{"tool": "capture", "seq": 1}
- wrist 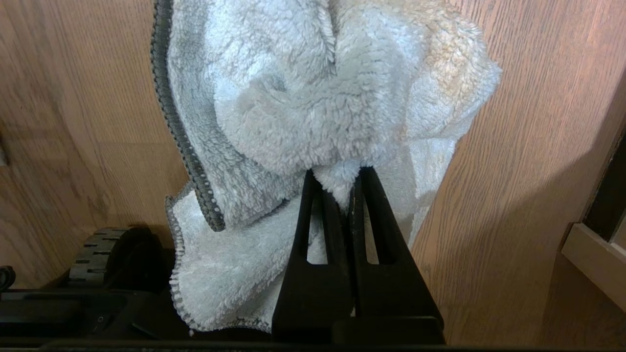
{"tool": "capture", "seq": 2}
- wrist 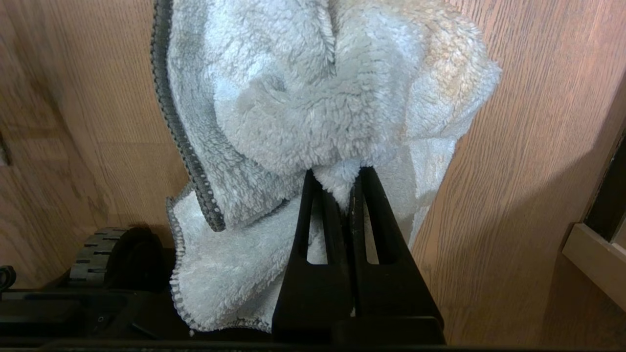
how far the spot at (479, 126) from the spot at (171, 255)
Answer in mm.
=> Approx. 539 mm.
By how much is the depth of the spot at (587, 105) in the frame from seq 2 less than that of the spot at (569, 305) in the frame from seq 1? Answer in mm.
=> 150 mm.
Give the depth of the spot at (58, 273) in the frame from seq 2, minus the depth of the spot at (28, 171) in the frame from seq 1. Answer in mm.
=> 86 mm.
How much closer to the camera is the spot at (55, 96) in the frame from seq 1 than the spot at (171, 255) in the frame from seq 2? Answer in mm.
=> 103 mm.
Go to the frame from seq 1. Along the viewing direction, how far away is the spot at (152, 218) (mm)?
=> Approx. 522 mm.
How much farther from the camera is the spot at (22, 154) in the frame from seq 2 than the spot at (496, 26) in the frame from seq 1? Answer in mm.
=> 94 mm.
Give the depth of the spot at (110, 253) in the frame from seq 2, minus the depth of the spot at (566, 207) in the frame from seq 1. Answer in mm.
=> -70 mm.
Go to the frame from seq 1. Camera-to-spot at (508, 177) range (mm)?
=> Approx. 477 mm.
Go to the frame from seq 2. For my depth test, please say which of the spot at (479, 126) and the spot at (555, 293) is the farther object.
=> The spot at (555, 293).
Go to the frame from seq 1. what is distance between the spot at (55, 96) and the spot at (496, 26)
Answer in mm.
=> Approx. 606 mm.
